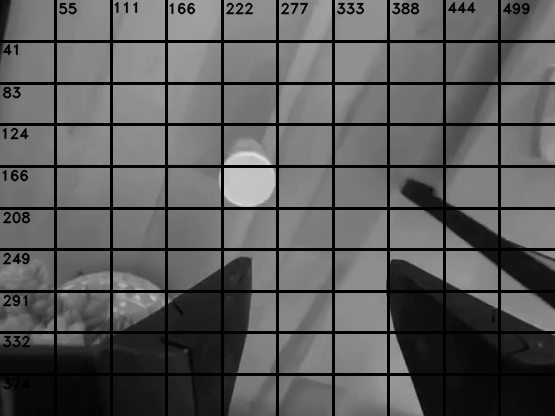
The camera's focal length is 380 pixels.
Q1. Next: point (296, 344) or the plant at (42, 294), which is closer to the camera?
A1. the plant at (42, 294)

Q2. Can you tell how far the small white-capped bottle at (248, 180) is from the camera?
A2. 17.8 cm

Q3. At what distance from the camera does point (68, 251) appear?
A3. 24.7 cm

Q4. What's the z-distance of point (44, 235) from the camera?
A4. 24.1 cm

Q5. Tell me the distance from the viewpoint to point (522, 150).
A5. 20.0 cm

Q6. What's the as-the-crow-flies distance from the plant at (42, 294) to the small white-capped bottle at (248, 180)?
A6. 10.8 cm

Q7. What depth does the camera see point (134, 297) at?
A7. 22.2 cm

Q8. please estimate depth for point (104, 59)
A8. 21.0 cm

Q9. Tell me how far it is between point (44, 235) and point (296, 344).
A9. 19.4 cm

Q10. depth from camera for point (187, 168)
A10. 23.5 cm

